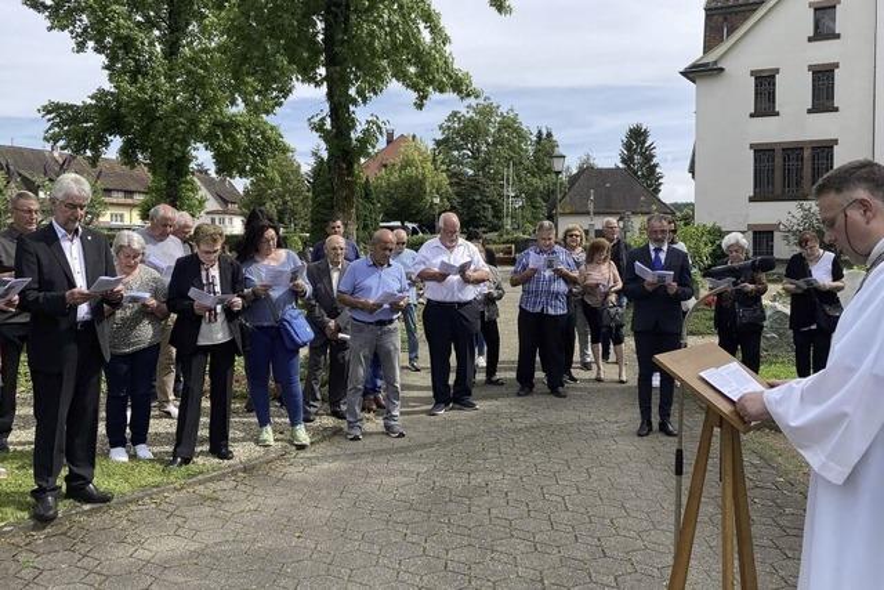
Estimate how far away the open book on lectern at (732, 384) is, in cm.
330.3
